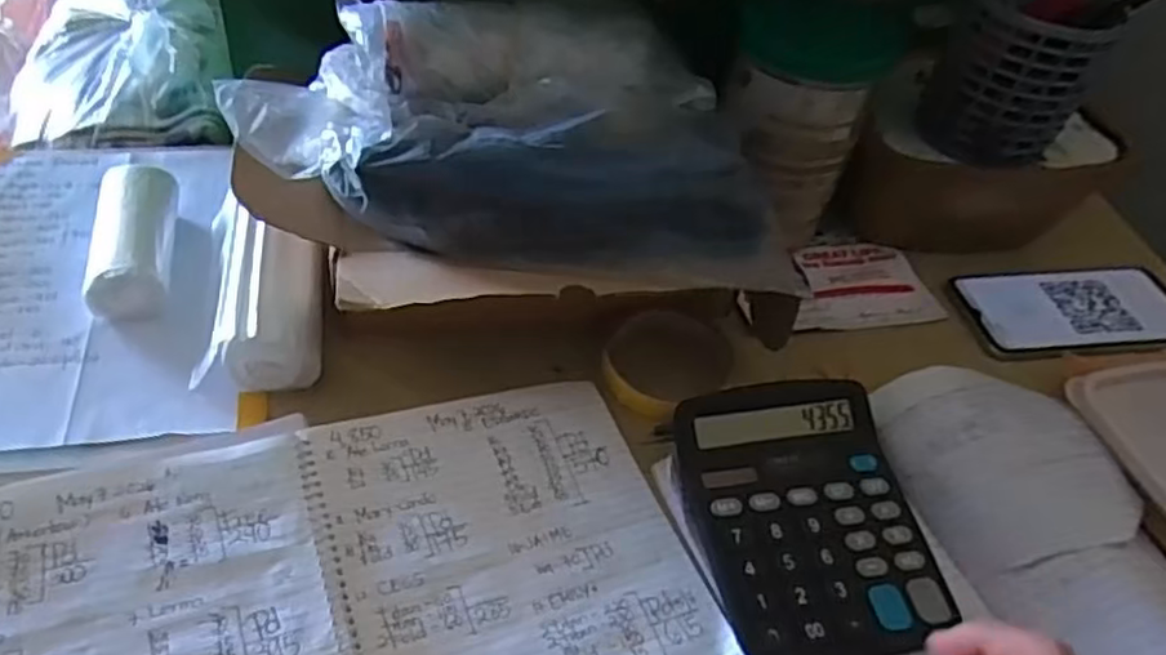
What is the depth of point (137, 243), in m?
0.536
